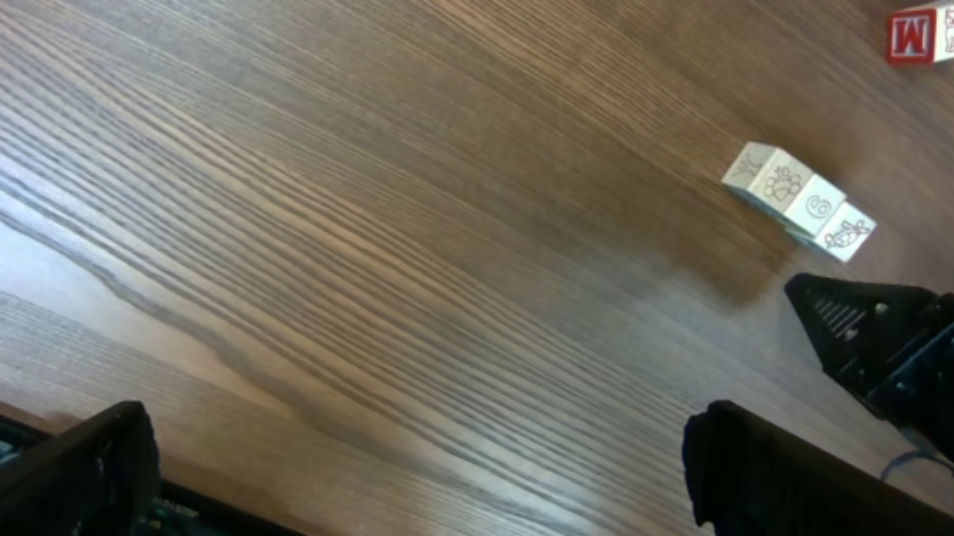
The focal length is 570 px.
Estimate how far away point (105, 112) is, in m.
0.314
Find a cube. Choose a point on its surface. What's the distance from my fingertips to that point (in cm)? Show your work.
Where the fingertips would meet: pixel (424, 433), depth ≈ 9.5 cm
Cube: pixel (937, 30), depth ≈ 31.7 cm
Forward = object depth - fingertip depth = 31.7 - 9.5 = 22.2 cm
Right of the fingertips ≈ 28.7 cm
Down from the fingertips ≈ -14.8 cm
Distance = √(forward² + right² + down²) = √(22.2² + 28.7² + (-14.8)²) = 39.2 cm
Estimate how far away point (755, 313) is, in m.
0.391
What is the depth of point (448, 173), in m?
0.343
